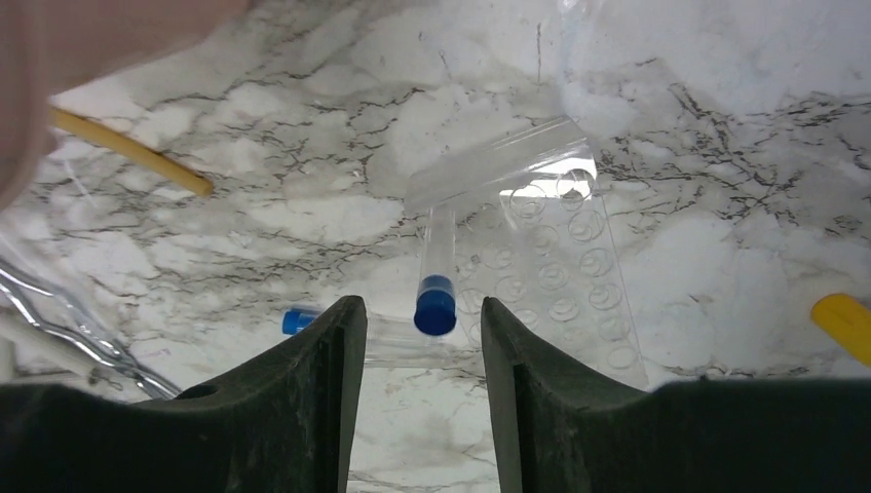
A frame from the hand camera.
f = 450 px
- I'm curious, is the blue cap at (437, 307) wider than 3 centimeters?
A: Yes
B: No
- B
- On the screen, to get to the blue cap at (437, 307), which vertical direction does the curved tan rubber tube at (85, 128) need to take?
A: down
B: up
- A
- Relative position in the image: is the blue cap at (437, 307) right or left of the curved tan rubber tube?
A: left
B: right
- B
- Would a robot that picked up the curved tan rubber tube and carried it to the blue cap at (437, 307) need to move it farther from the camera or closer to the camera?
A: closer
B: farther
- A
